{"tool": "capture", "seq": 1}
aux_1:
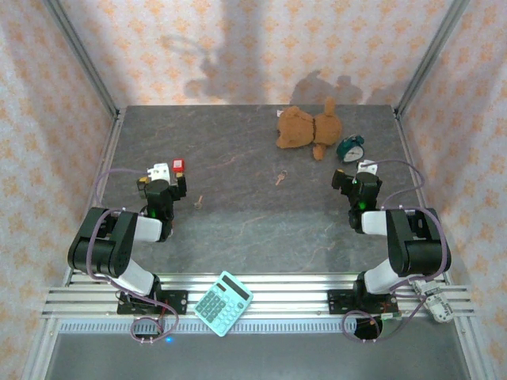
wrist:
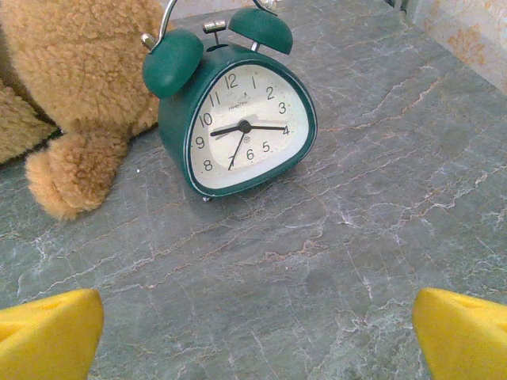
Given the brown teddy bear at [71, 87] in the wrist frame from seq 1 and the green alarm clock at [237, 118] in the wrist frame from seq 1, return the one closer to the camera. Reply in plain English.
The closer one is the green alarm clock.
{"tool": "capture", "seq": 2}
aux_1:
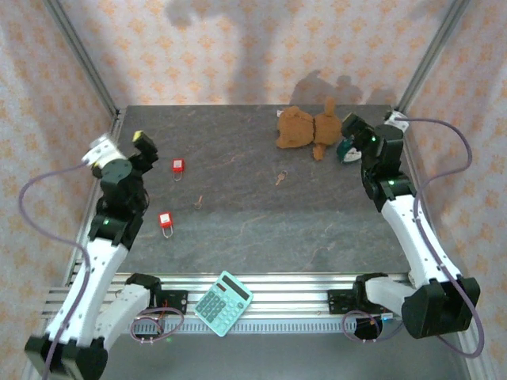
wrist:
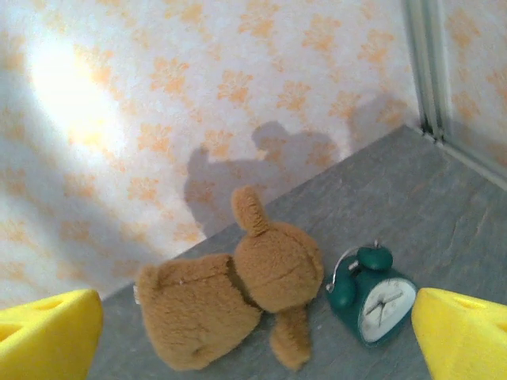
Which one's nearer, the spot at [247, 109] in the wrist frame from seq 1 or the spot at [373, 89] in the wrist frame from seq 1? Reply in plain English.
Should be the spot at [247, 109] in the wrist frame from seq 1.
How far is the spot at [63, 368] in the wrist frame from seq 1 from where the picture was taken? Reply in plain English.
Somewhere near 3.0 inches.
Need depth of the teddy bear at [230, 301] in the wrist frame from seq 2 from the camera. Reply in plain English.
Estimated at 14.7 inches.
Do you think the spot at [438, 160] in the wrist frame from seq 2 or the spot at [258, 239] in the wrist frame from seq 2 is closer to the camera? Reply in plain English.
Pretty sure it's the spot at [258, 239] in the wrist frame from seq 2.
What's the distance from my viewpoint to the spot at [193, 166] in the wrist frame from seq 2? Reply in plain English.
About 20.0 inches.
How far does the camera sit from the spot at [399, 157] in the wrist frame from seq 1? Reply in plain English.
The spot at [399, 157] in the wrist frame from seq 1 sits about 8.4 inches away.
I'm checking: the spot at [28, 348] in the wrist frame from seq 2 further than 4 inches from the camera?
no
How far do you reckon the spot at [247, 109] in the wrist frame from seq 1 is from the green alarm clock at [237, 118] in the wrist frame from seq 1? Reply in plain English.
I get 0.3 inches.
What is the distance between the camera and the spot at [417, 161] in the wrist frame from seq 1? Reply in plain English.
Roughly 8.3 inches from the viewpoint.
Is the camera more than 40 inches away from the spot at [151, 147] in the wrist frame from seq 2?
no
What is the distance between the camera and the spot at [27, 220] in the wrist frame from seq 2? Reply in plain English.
19.3 inches, roughly.
